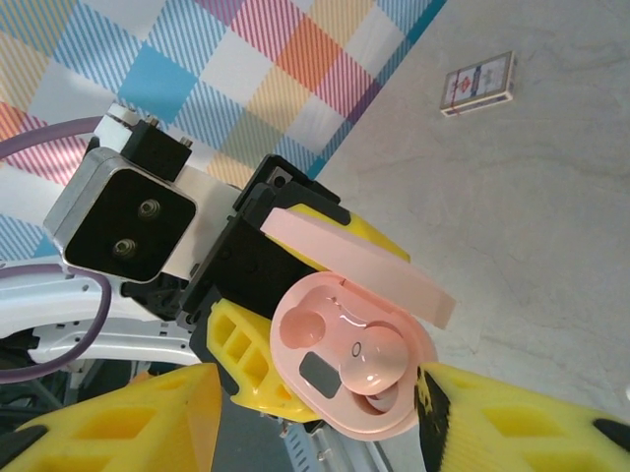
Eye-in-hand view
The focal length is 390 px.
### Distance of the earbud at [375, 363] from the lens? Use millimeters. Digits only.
103

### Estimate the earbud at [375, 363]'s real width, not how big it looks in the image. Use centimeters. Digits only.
1.7

